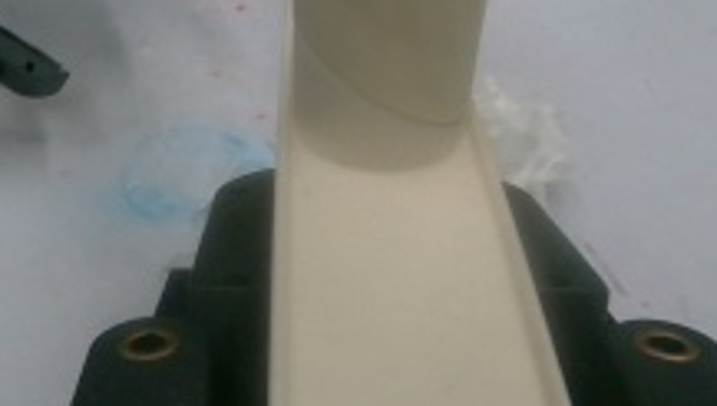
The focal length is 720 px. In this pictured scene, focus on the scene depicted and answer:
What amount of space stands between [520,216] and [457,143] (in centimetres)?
1.3

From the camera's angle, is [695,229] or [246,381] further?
[695,229]

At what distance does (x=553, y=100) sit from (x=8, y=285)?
20.3cm

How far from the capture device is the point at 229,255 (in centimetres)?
8.8

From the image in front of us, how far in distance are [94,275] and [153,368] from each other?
0.15 meters

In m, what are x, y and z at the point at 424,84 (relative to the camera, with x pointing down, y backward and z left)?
(-0.015, -0.092, -0.008)

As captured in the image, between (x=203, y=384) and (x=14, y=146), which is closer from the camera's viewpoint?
(x=203, y=384)

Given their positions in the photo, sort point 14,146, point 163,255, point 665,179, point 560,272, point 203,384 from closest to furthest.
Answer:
point 203,384, point 560,272, point 163,255, point 14,146, point 665,179

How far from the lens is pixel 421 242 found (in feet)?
0.28

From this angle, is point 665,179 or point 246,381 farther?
point 665,179

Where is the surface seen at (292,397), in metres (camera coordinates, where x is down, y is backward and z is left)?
(0.019, -0.070, 0.007)

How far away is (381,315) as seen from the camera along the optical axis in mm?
78

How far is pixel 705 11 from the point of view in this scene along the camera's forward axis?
337mm

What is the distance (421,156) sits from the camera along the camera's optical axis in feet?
0.31

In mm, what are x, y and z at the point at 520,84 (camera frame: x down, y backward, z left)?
(-46, -286, -63)

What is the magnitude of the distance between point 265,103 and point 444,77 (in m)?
0.18

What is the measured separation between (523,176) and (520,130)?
0.03 metres

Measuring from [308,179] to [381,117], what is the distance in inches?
0.52

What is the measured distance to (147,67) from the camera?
10.55 inches

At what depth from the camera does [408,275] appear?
0.08 metres

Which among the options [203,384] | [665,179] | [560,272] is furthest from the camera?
[665,179]

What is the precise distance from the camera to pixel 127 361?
69 millimetres

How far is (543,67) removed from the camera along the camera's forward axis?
29.5 cm
